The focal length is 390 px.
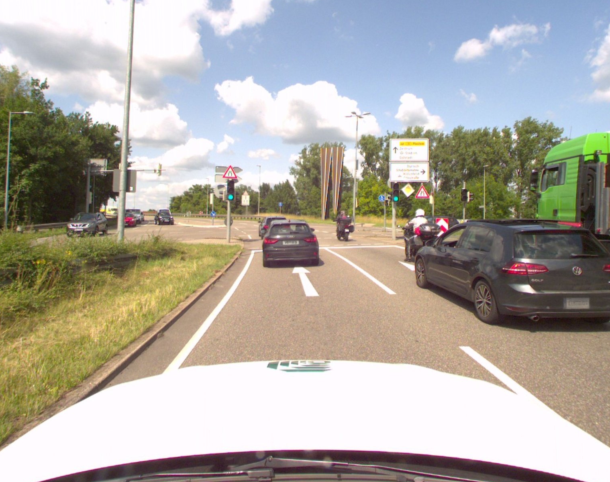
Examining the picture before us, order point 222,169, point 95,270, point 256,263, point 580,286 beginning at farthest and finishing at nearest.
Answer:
point 222,169 > point 256,263 > point 95,270 > point 580,286

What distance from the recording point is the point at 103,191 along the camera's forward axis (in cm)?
5606

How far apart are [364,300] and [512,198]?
3283 inches

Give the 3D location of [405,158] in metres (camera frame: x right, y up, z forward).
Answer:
(5.78, 4.76, 22.46)

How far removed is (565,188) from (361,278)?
5.67 metres

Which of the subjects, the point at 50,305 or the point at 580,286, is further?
the point at 50,305

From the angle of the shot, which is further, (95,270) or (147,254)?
(147,254)

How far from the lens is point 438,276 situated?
732 centimetres

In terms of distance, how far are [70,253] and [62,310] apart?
209 cm

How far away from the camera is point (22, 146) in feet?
94.3

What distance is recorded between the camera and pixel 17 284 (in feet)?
17.7

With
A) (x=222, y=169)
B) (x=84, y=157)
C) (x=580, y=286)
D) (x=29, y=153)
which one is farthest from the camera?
(x=84, y=157)

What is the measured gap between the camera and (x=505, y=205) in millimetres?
79831

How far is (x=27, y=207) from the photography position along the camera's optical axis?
104 ft

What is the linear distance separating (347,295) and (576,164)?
22.1ft

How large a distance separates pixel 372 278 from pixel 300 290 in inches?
82.2

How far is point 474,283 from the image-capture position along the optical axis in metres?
6.04

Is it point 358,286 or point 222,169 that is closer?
point 358,286

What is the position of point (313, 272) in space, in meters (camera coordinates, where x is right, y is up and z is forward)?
(0.20, -0.81, 10.46)

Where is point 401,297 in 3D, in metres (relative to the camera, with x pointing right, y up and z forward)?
(1.73, -0.99, 7.25)

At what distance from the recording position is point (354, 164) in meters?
34.1

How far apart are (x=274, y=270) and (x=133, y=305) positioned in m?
5.32

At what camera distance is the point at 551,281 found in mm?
5018
